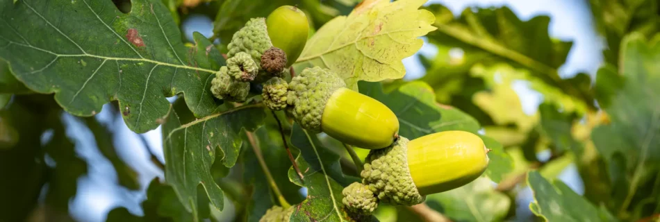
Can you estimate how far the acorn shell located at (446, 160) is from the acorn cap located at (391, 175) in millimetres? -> 14
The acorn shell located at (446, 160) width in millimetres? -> 14
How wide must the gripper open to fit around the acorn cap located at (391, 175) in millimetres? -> 15
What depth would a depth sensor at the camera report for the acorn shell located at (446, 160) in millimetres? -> 192
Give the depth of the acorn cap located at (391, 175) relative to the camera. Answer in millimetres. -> 196
